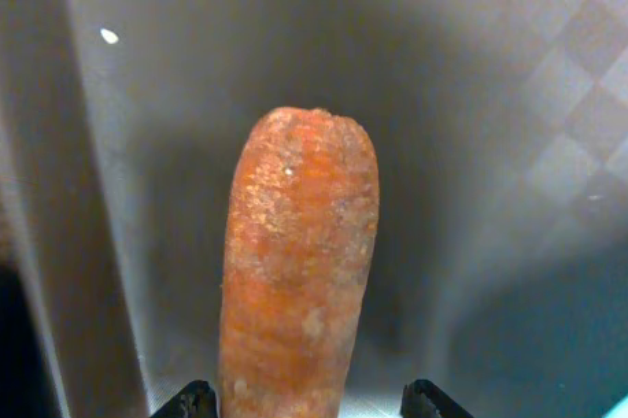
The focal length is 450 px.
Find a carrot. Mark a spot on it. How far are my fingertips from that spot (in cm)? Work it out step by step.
Where the fingertips would meet: pixel (300, 404), depth ≈ 9.5 cm
Carrot: pixel (303, 203), depth ≈ 7.3 cm
Forward = object depth - fingertip depth = 7.3 - 9.5 = -2.2 cm
Right of the fingertips ≈ 0.1 cm
Down from the fingertips ≈ -4.1 cm
Distance = √(forward² + right² + down²) = √((-2.2)² + 0.1² + (-4.1)²) = 4.7 cm
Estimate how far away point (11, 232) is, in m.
0.107
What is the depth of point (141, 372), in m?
0.109
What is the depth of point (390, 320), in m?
0.103
